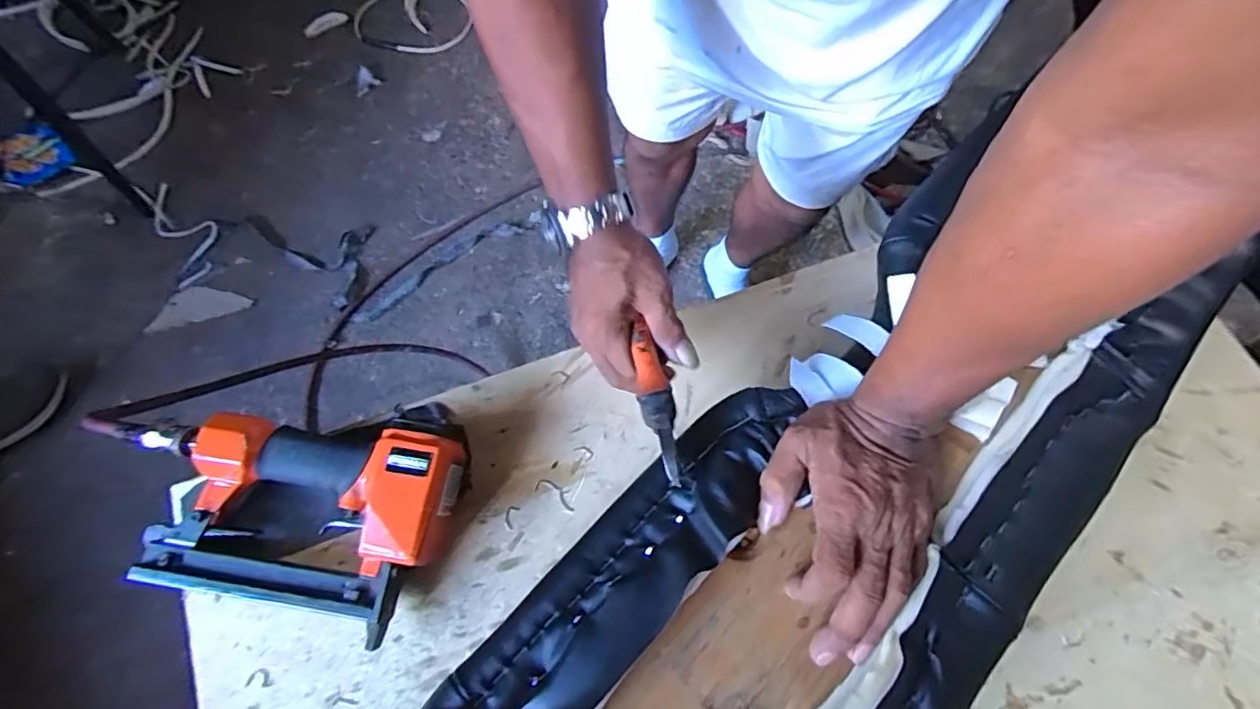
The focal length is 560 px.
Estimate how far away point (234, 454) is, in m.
0.407
